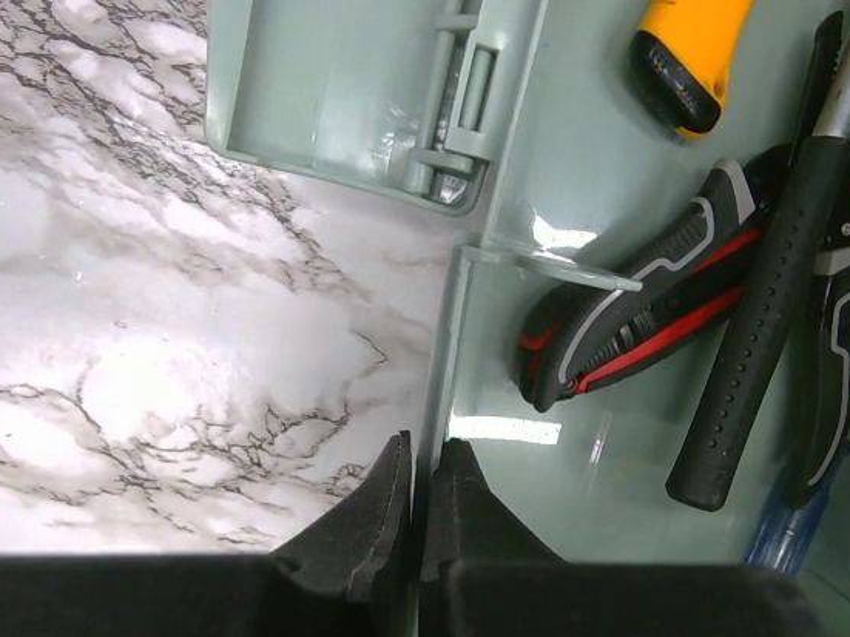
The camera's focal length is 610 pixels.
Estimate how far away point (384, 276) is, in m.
0.222
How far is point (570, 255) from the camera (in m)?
0.216
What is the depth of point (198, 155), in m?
0.200
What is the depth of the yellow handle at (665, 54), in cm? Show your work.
Physical size ~ 3.4 cm
Opposite edges: (630, 45), (728, 71)
Apparent size = sqrt((728 - 630)**2 + (71 - 45)**2) = 101 px
Distance from the camera = focal length * physical size / apparent size = 610 * 3.4 / 101 = 20.5 cm
